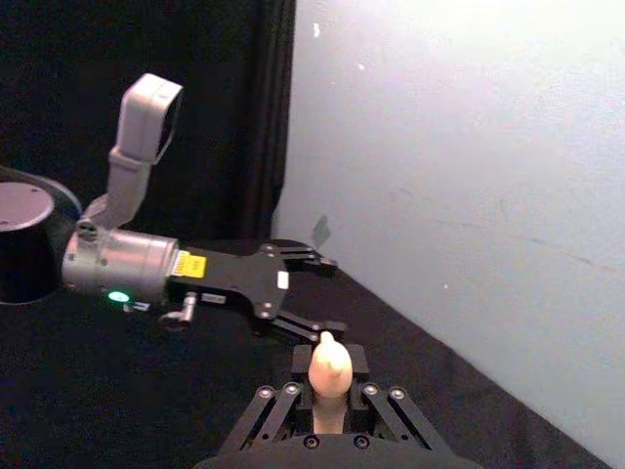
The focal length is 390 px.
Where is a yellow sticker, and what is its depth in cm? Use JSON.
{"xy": [190, 265], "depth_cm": 31.9}
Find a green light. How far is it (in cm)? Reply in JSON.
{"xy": [118, 296], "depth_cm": 30.3}
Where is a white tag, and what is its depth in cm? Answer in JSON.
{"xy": [281, 279], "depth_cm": 33.1}
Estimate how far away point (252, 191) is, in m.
0.94
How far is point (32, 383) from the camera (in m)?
0.35
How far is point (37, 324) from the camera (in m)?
0.44
